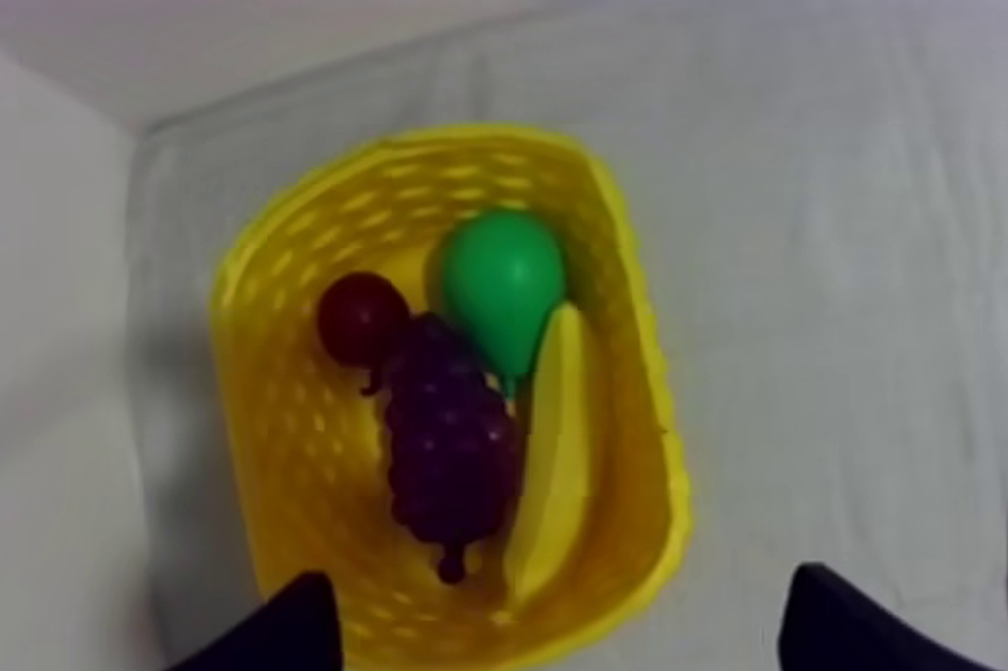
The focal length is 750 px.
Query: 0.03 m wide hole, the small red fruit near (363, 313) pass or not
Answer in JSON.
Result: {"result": false}
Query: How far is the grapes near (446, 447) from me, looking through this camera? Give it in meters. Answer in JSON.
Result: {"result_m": 0.336}
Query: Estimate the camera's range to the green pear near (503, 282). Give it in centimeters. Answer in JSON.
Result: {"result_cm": 34.9}
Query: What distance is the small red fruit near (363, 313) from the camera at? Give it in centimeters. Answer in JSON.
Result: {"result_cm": 37.3}
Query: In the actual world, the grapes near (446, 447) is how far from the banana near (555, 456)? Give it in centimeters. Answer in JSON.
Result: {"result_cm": 4.9}
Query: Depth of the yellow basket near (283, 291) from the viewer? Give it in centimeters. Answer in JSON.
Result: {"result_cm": 35.0}
